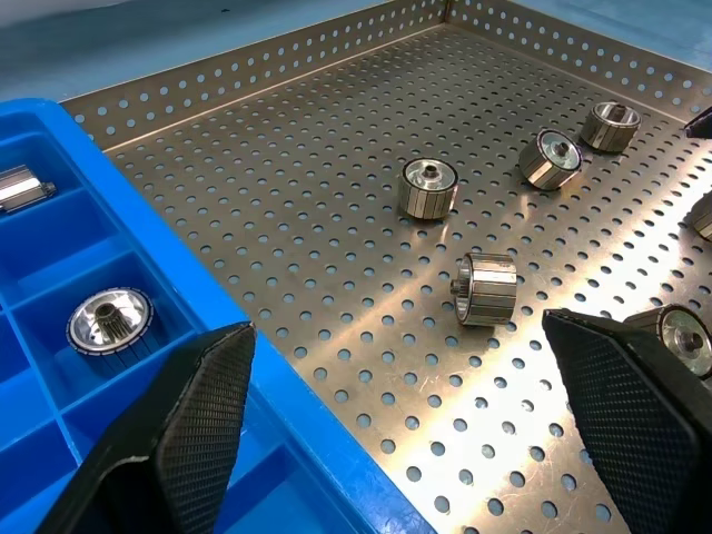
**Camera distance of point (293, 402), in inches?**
5.2 in

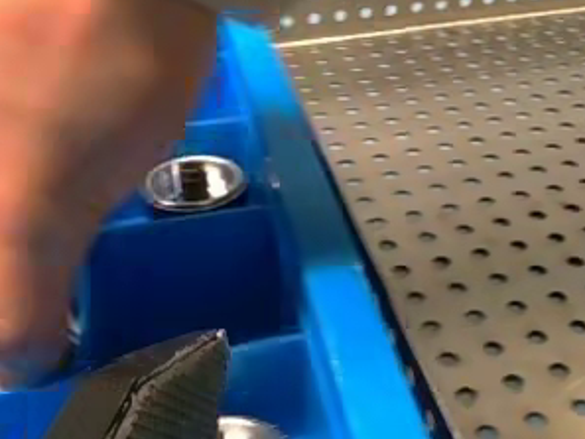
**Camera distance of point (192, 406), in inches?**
3.8 in

